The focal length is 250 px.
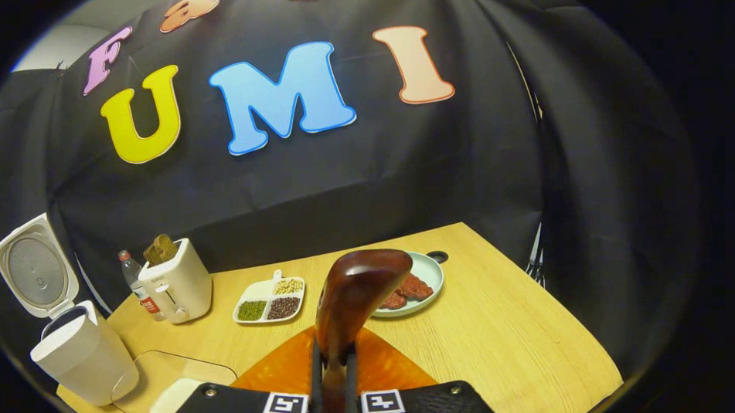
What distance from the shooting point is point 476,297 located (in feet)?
1.255

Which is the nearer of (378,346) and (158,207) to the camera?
(378,346)

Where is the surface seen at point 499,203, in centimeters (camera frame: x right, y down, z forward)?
(38.8, -1.6, 65.4)

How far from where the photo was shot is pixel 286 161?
0.593 metres

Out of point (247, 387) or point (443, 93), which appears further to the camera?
point (443, 93)

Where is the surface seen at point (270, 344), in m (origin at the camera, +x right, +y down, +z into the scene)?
(-0.164, 0.278, 0.352)

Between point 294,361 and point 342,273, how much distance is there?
5.7 centimetres

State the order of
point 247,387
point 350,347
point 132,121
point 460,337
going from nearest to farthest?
point 247,387, point 350,347, point 460,337, point 132,121

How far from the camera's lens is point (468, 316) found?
34.3cm

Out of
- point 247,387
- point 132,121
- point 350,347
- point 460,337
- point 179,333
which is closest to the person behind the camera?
point 247,387

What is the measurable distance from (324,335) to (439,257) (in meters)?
0.485

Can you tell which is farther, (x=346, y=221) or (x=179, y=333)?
(x=346, y=221)

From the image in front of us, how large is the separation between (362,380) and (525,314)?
36.6 centimetres

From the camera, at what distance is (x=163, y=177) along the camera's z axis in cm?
53.4

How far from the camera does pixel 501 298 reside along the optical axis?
359mm

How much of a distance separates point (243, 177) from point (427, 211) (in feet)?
1.651

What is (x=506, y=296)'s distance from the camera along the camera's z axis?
1.186 feet

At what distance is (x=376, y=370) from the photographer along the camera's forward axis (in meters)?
0.082

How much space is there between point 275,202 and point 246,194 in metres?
0.084

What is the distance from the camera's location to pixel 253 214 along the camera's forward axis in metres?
0.612

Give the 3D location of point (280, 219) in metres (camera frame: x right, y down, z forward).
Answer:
(-0.226, 0.038, 0.627)

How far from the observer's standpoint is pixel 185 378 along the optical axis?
23.7 centimetres

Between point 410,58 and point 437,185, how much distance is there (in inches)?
15.91
